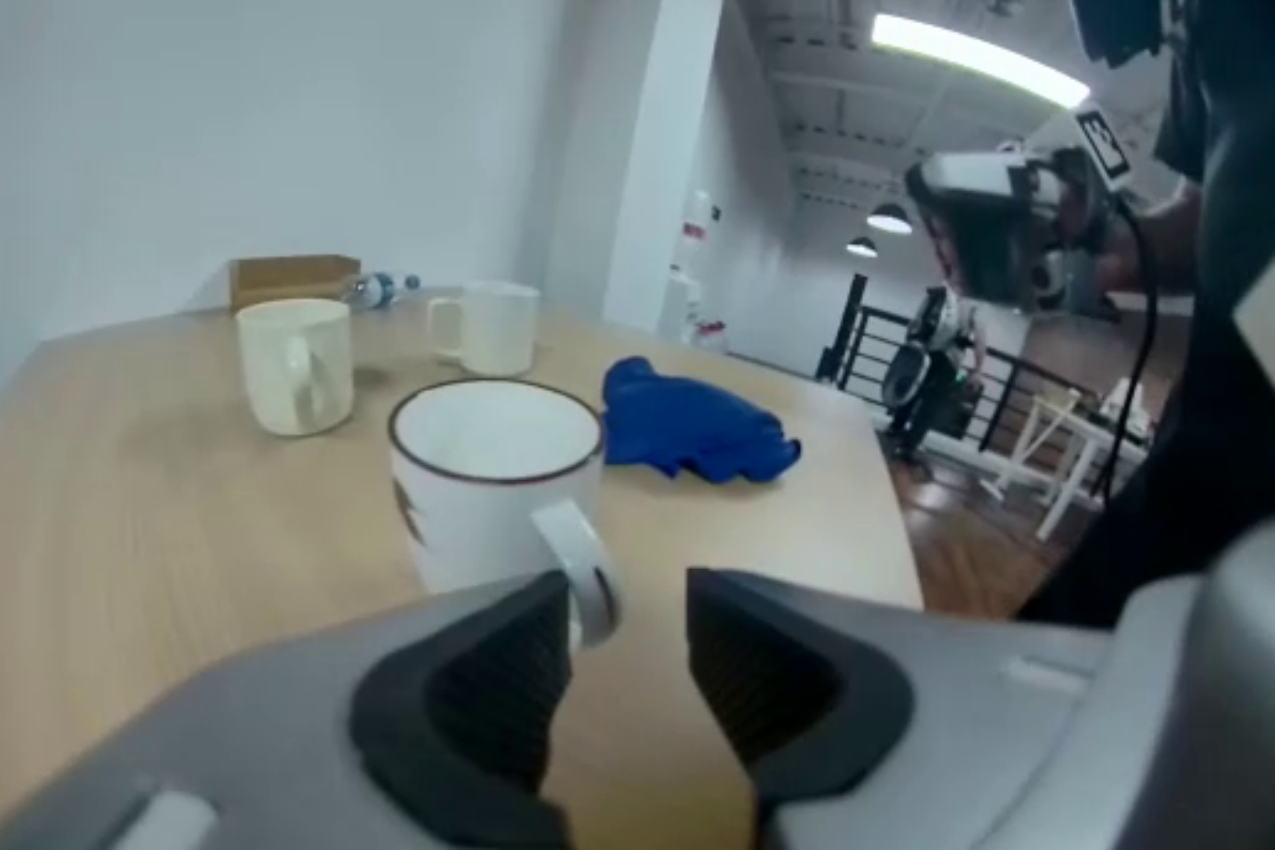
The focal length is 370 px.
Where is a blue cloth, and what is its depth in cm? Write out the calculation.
Position in the image: (670, 423)
Edge pixels: (691, 467), (709, 383)
Size in pixels = √((709 - 691)² + (467 - 383)²) = 86 px
Real size ≈ 6.9 cm
Depth = focal length · real size / size in pixels = 370 · 6.9 / 86 = 29.7 cm
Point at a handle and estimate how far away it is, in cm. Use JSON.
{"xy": [450, 354], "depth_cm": 39.9}
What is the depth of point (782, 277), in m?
4.553
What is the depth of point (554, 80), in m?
0.929
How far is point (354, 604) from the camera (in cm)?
14.1
